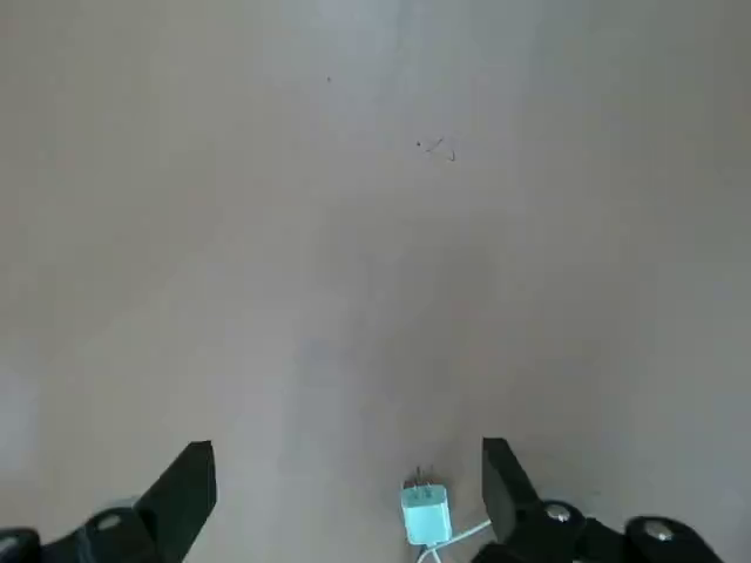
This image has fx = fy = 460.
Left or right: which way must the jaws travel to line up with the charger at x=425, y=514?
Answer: The answer is right.
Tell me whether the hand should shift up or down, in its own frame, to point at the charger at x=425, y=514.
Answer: You'd move down.
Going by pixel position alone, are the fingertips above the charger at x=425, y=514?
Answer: Yes.
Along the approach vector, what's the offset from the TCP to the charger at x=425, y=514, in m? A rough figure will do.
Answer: The charger at x=425, y=514 is 0.23m ahead.
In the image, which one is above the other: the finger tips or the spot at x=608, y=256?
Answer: In the image, the spot at x=608, y=256 is above the finger tips.
